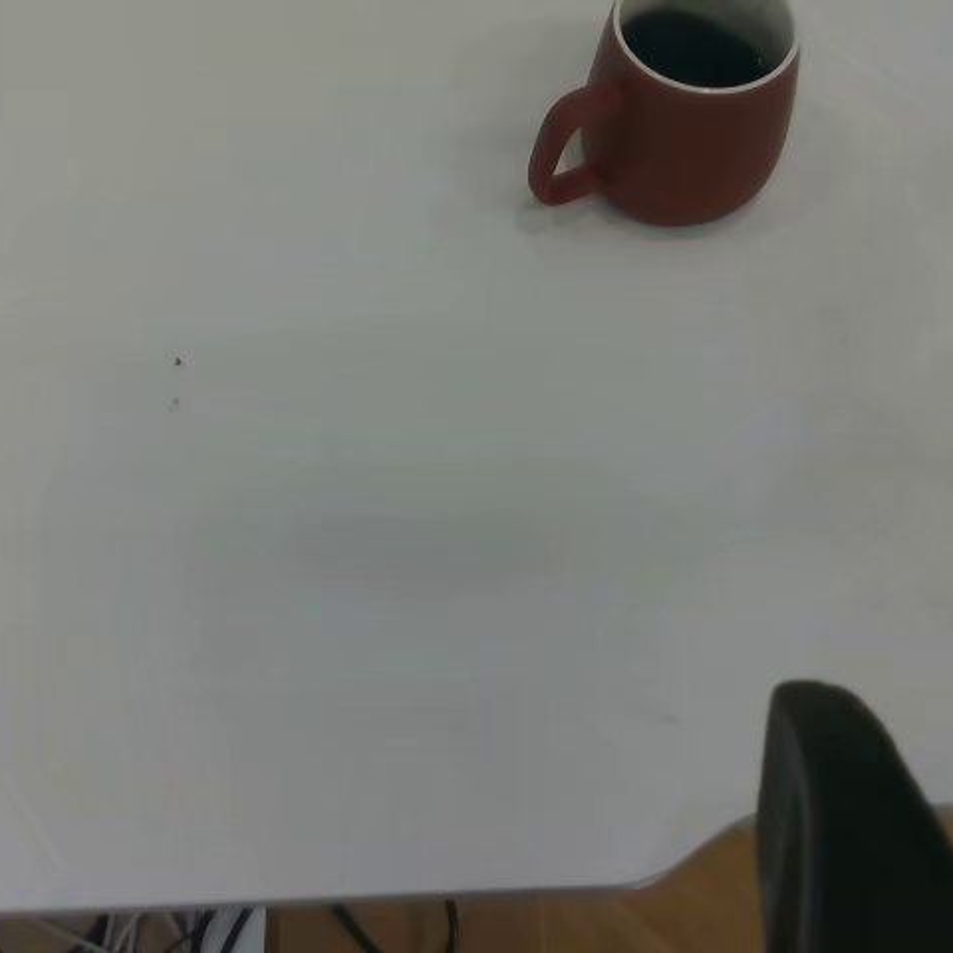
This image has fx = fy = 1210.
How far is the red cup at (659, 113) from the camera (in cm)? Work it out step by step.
True size ~ 10.8 cm
Opposite edges: (548, 113), (791, 113)
Size in the image = 791 - 548 = 243 px
Distance from the camera = focal length * true size / size in the image = 1210 * 10.8 / 243 = 53.8 cm
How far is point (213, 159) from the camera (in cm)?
60.4
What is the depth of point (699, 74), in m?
0.566
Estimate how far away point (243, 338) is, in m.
0.557
